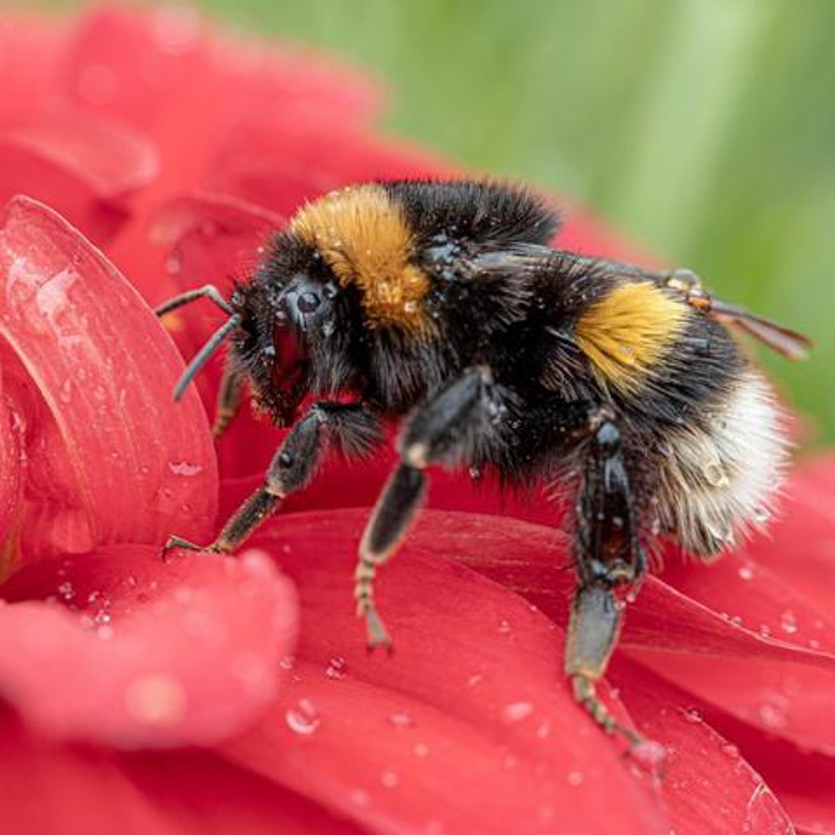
(1) distance camera the spot at pixel (98, 440)
[m] Format: JSON
Solution: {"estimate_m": 0.066}
(2) Find the distance between the bumblebee located at (501, 385) and the camera. [m] Format: JSON
Solution: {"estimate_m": 0.071}
(3) what depth is the spot at pixel (220, 119) at
[m] Format: JSON
Solution: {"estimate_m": 0.094}
(4) How far is the spot at pixel (399, 395) from me, looking through this camera, in m? Format: JSON
Solution: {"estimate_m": 0.072}
(5) Tell me the distance from the viewpoint to the spot at pixel (20, 214). [m] Format: JSON
Solution: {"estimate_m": 0.067}
